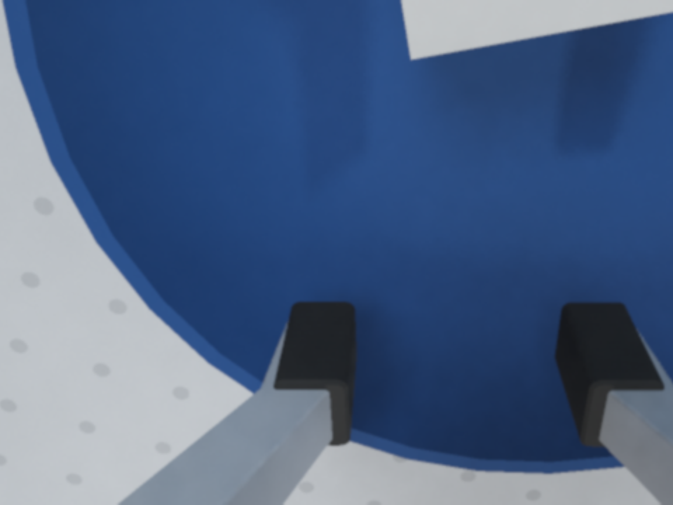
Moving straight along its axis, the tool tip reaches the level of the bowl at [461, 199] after 2.5 cm.
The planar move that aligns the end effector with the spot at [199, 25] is 4.1 cm to the left and 4.6 cm up.
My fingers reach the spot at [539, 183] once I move 1.7 cm to the right, 1.6 cm up and 2.6 cm forward.
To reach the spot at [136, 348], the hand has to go left.
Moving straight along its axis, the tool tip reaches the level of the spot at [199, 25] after 1.8 cm.
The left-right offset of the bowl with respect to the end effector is 0.2 cm to the right.
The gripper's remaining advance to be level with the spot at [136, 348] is 2.7 cm.
